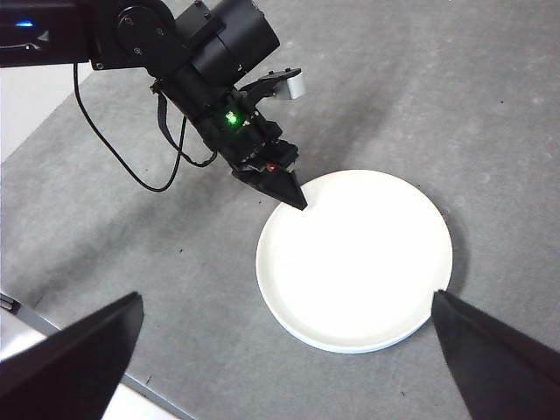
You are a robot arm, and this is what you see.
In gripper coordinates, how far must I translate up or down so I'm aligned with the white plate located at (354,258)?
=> Down 14 cm.
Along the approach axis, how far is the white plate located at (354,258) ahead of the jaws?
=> Approximately 29 cm.
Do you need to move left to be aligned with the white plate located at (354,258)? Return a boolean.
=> False
